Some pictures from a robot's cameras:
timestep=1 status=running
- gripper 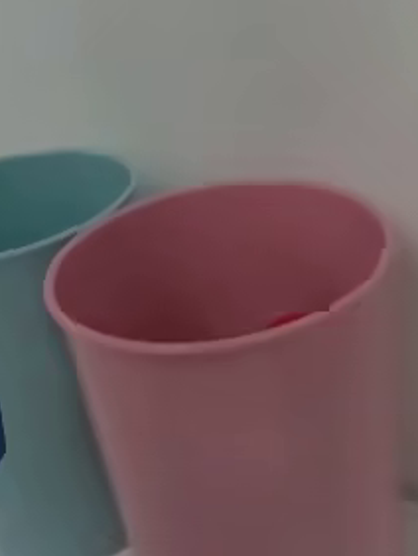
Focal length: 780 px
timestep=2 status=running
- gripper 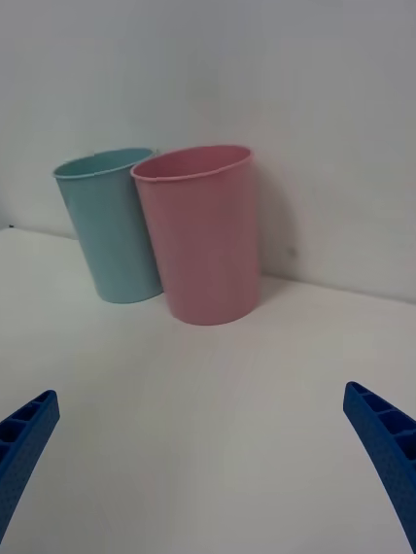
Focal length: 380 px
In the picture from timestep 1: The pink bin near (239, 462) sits 0.338m from the camera.
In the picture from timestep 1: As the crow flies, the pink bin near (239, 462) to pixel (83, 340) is 0.083m.
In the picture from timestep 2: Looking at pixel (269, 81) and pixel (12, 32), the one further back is pixel (12, 32).
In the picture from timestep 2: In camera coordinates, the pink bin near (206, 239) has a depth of 0.491m.
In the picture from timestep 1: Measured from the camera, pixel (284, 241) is 0.442m away.
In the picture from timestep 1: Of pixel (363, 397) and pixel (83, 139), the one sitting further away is pixel (83, 139).
